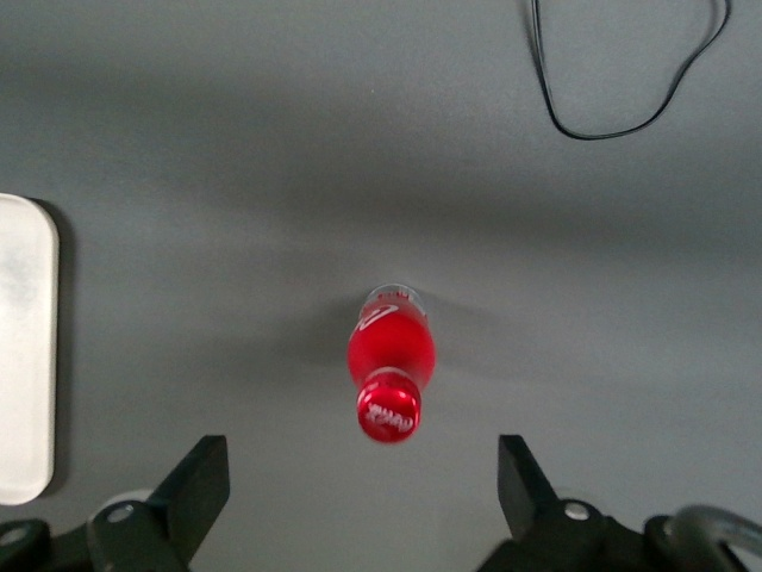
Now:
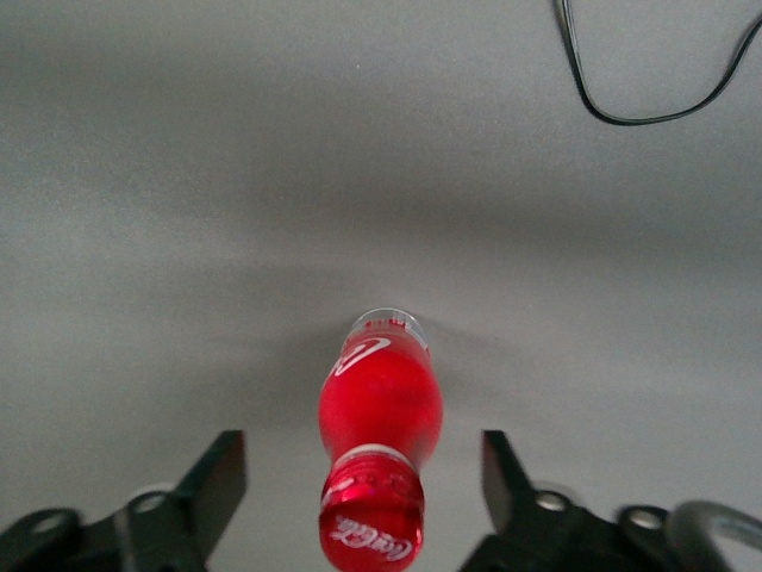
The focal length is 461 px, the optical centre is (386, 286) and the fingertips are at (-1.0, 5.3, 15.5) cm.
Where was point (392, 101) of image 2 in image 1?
[399, 119]
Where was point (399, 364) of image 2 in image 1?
[405, 322]
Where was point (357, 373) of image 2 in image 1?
[375, 329]
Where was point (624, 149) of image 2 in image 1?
[584, 159]
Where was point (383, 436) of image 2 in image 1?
[394, 362]
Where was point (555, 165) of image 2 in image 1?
[530, 171]
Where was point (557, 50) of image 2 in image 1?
[532, 79]
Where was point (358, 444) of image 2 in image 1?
[377, 368]
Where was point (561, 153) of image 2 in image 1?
[534, 162]
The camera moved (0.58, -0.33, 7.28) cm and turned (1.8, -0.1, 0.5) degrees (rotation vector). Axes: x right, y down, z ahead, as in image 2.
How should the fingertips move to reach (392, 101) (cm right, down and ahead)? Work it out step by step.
In image 1: (399, 119)
Lens distortion: small
Corrected for the turn = (399, 119) rotated by (-1.8, 0.1, -0.5) degrees = (398, 135)
Disparity in y = 135 − 101 = 34 px
Pixels from centre = 135 − 286 = -151 px
Depth = (focal length × move down − pixels from centre × move ahead) / disparity = (461 × (-0.33) − (-151) × 7.28) / 34 = (-152.13 − (-1099.28)) / 34 = 947.15 / 34 = 27.9 cm
Right of the camera = (x − centre x) × depth / focal length = (392 − 386) × 27.9 / 461 = 0.4 cm
Down from the camera = (y − centre y) × depth / focal length = (101 − 286) × 27.9 / 461 = -11.2 cm
From the fingertips = (right, down, depth) − fingertips = (0.4, -11.2, 27.9) − (-1.0, 5.3, 15.5) = (1.4, -16.5, 12.4) cm
Between the fingers? no
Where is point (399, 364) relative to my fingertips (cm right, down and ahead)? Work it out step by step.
In image 1: (405, 322)
Lens distortion: small
Corrected for the turn = (405, 322) rotated by (-1.8, 0.1, -0.5) degrees = (406, 336)
Disparity in y = 336 − 364 = -28 px
Pixels from centre = 336 − 286 = 50 px
Depth = (focal length × move down − pixels from centre × move ahead) / disparity = (461 × (-0.33) − 50 × 7.28) / (-28) = (-152.13 − 364) / (-28) = -516.13 / (-28) = 18.4 cm
Right of the camera = (x − centre x) × depth / focal length = (399 − 386) × 18.4 / 461 = 0.5 cm
Down from the camera = (y − centre y) × depth / focal length = (364 − 286) × 18.4 / 461 = 3.1 cm
From the fingertips = (right, down, depth) − fingertips = (0.5, 3.1, 18.4) − (-1.0, 5.3, 15.5) = (1.5, -2.2, 2.9) cm
Between the fingers? no
